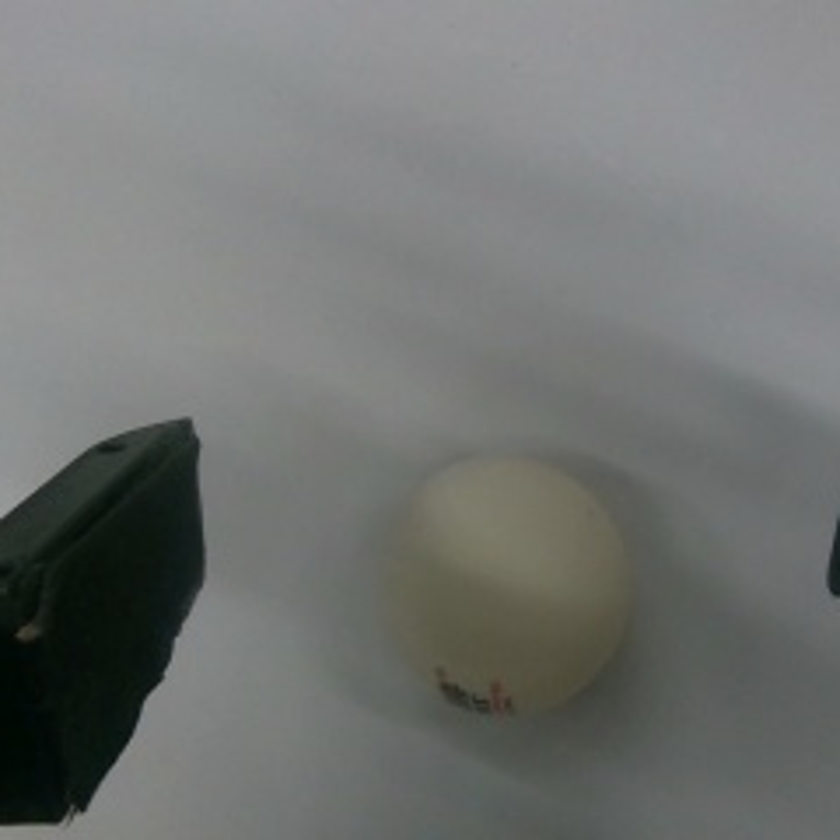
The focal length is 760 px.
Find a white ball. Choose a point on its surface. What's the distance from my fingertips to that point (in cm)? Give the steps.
Where the fingertips would meet: at (500, 463), depth ≈ 11.2 cm
White ball: at (505, 586), depth ≈ 10.8 cm
Ahead = object depth − fingertip depth = 10.8 − 11.2 = -0.4 cm
Right of the fingertips ≈ 0.1 cm
Down from the fingertips ≈ 1.7 cm
Distance = √(ahead² + right² + down²) = √((-0.4)² + 0.1² + 1.7²) = 1.7 cm
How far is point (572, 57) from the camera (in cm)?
17.3
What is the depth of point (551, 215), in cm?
16.3
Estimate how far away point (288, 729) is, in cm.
13.8
